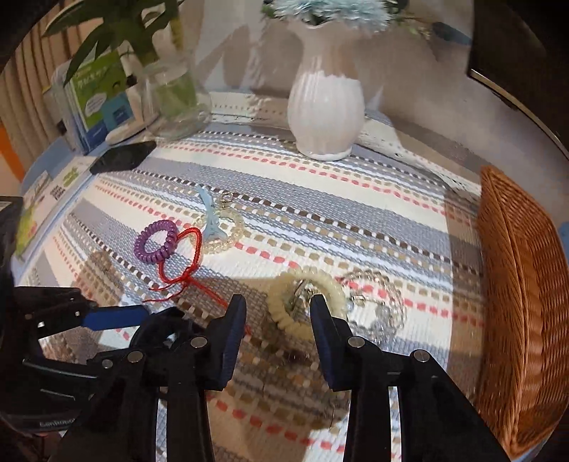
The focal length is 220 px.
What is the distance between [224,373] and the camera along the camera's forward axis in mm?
69

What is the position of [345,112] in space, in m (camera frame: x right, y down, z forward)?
(0.069, -0.139, 0.196)

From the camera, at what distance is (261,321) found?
15.4 centimetres

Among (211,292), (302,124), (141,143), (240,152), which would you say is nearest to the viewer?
(211,292)

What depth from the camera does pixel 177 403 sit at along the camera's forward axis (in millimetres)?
47

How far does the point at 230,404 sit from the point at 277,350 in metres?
0.05

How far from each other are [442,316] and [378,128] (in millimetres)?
264

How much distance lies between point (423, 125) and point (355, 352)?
355mm

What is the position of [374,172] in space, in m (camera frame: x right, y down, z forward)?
(0.117, -0.087, 0.245)

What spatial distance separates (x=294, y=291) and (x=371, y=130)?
0.862ft

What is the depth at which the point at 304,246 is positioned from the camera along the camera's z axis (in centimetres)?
19.0

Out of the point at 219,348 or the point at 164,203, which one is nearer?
the point at 219,348

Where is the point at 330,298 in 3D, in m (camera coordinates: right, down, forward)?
(0.035, 0.038, 0.146)

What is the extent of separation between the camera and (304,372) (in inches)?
5.12

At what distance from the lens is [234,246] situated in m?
0.19

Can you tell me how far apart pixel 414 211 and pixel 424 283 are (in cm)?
8.7

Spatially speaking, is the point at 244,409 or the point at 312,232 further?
the point at 312,232

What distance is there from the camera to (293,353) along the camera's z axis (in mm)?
138

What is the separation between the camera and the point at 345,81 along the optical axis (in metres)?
0.17

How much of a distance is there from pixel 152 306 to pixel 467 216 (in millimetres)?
358

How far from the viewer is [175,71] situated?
0.23 m

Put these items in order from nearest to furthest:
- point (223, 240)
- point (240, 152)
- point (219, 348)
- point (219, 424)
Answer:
point (219, 348) → point (219, 424) → point (223, 240) → point (240, 152)

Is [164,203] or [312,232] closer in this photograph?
[312,232]
